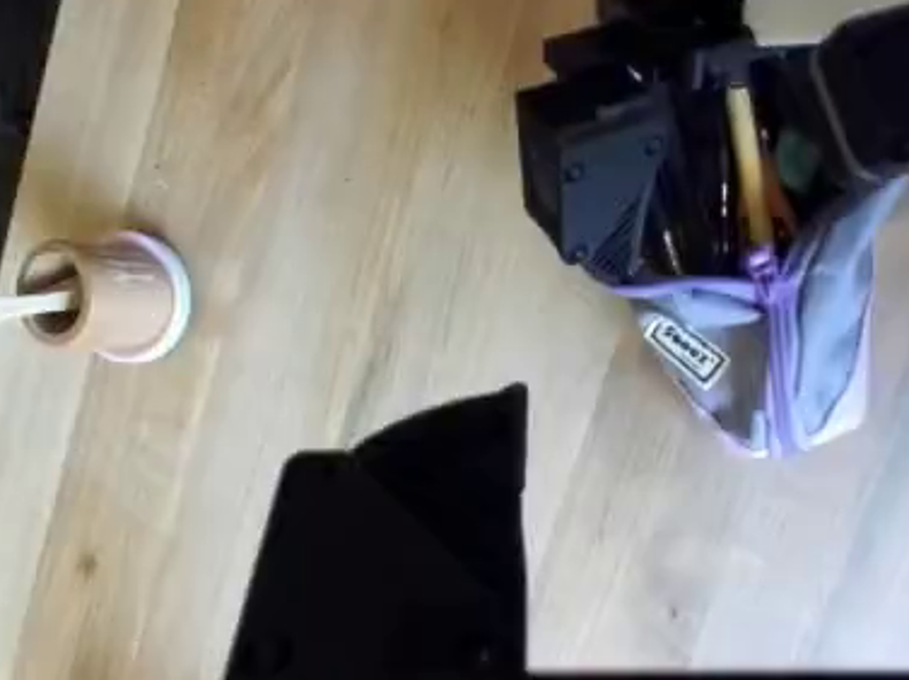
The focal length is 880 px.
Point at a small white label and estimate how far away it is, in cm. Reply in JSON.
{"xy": [695, 358], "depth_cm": 39.0}
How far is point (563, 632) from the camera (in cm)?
47.4
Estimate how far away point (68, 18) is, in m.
0.565
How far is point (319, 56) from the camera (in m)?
0.511
